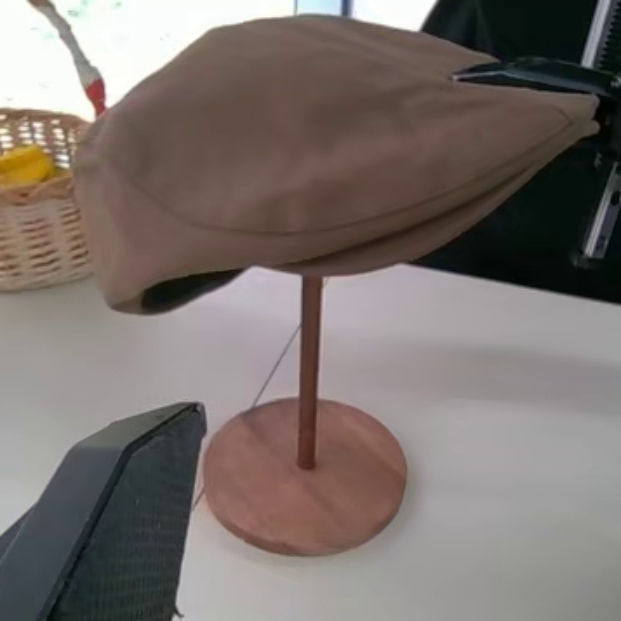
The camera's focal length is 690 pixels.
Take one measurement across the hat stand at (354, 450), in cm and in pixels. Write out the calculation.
True size ≈ 11.4 cm
Edge pixels: (270, 403), (406, 480)
Size in pixels = √((406 - 270)² + (480 - 403)²) = 156 px
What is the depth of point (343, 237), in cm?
26.7
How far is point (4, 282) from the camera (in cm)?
58.9
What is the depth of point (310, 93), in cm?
27.3
